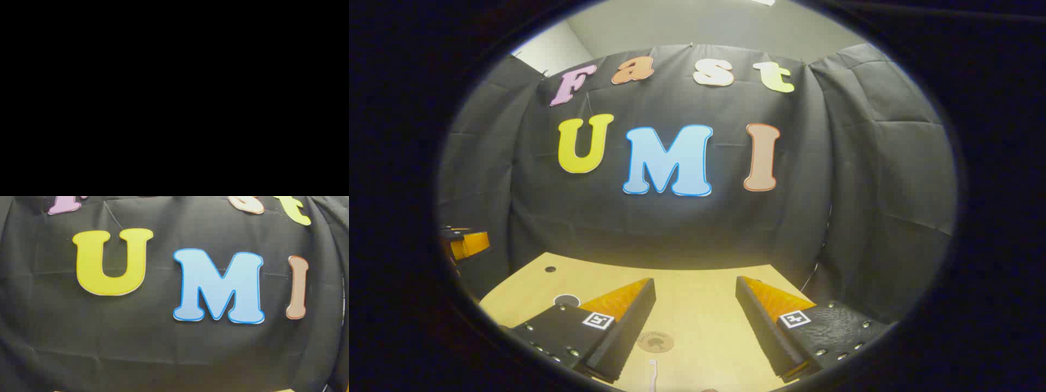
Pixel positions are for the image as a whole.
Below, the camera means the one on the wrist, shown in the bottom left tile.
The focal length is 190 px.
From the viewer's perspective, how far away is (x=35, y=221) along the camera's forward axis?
2.533 feet

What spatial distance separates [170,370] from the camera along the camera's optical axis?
28.27 inches

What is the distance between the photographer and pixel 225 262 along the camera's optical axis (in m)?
0.825

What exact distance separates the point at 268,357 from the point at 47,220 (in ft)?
4.421

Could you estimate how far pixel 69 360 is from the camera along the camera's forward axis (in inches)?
26.32

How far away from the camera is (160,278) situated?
790 millimetres

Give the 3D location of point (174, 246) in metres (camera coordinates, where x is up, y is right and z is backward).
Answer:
(0.238, 0.010, -0.826)

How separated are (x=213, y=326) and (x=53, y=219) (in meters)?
0.987

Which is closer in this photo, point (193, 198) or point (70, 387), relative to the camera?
point (70, 387)

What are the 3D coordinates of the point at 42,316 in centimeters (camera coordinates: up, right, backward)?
(-9.6, -57.9, -68.2)

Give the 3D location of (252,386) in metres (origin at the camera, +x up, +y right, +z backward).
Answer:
(-0.457, 0.407, -0.750)

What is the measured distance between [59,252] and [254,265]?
0.909 meters

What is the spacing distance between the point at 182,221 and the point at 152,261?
0.285m

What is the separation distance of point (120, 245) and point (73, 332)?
0.485 m

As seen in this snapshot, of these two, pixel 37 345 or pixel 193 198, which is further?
pixel 193 198

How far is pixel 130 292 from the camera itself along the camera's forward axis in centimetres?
75.9

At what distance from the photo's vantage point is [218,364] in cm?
74.4

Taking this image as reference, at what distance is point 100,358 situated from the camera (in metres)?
0.689

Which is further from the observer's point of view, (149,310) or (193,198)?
(193,198)

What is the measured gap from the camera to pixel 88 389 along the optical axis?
0.657 metres

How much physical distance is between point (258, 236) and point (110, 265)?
75.3cm
